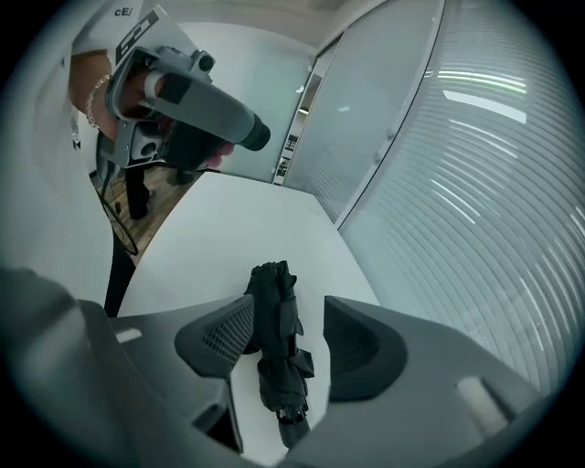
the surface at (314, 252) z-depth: 41.2 cm
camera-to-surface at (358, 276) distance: 39.7 cm
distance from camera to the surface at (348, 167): 57.7 cm
